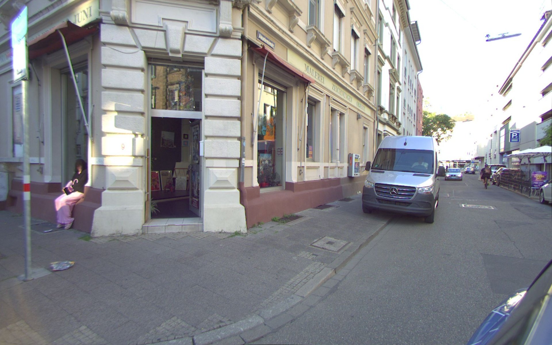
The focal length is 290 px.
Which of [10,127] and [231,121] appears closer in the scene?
[231,121]

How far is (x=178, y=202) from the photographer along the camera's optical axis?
8.27 m

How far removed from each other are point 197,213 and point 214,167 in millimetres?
1255

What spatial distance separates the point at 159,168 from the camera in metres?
11.1

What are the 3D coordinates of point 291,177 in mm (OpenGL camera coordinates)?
(573, -247, -8494)

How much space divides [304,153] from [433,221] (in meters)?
4.67

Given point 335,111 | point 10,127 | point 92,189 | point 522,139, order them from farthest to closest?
point 522,139, point 335,111, point 10,127, point 92,189

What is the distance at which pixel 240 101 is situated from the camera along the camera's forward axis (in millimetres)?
6166

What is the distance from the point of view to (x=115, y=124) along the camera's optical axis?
543 centimetres

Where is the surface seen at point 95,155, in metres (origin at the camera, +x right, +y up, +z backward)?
(-3.62, 0.28, -5.83)

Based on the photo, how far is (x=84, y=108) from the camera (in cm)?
565

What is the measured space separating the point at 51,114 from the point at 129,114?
10.1ft

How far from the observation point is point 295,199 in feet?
27.0

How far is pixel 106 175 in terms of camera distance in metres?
5.47

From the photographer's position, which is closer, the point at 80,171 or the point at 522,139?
the point at 80,171

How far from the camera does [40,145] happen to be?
23.8ft

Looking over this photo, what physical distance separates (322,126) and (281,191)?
3568 millimetres

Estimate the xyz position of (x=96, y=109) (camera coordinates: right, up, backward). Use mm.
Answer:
(-3562, 1159, -5784)

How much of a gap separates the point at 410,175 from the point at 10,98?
11794mm

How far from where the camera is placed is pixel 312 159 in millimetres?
10272

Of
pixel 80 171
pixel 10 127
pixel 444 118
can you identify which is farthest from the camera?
pixel 444 118

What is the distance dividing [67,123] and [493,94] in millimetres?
78855

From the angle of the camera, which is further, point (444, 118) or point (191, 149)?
point (444, 118)
